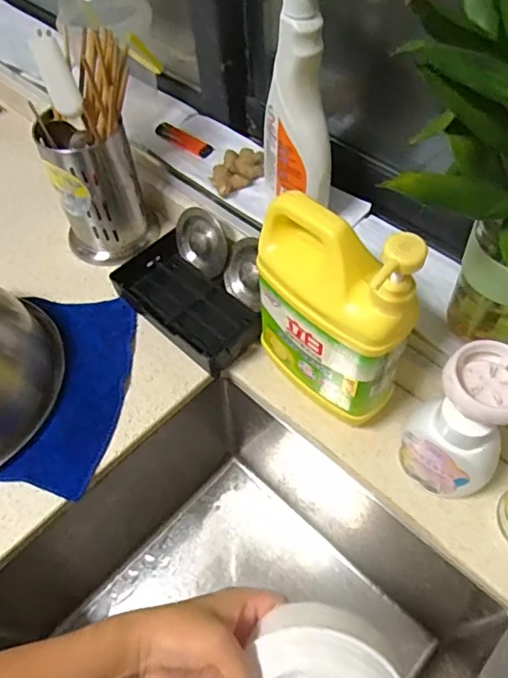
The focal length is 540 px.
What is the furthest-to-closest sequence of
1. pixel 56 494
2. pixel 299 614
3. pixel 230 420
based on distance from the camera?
1. pixel 230 420
2. pixel 56 494
3. pixel 299 614

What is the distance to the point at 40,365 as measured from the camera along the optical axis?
0.58 metres

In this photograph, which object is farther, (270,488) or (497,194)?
(270,488)

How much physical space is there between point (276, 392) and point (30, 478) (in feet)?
0.89

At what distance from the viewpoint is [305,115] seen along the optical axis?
20.54 inches

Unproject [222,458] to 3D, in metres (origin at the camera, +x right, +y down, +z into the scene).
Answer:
(-0.045, 0.168, 0.763)

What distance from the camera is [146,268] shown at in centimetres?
68.2

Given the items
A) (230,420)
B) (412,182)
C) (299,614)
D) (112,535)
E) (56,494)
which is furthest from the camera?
(230,420)

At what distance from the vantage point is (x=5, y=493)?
54.3 centimetres

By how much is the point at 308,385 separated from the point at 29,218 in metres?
0.49

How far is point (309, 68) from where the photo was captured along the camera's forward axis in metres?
0.49

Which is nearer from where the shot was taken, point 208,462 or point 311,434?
point 311,434

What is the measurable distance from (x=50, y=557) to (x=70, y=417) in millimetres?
146

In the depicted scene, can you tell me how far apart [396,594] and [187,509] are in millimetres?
287

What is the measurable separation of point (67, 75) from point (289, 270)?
359mm

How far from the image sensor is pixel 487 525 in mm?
505

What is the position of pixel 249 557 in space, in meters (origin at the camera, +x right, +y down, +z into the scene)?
(-0.006, 0.284, 0.704)

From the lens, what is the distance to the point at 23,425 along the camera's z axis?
0.56 metres

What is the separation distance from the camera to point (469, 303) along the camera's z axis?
50.5 cm

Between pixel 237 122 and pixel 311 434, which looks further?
pixel 237 122

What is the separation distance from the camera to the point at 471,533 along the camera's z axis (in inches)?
19.68

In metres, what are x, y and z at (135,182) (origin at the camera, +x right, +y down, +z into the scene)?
(-0.148, -0.195, 0.679)

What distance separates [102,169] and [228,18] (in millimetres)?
231
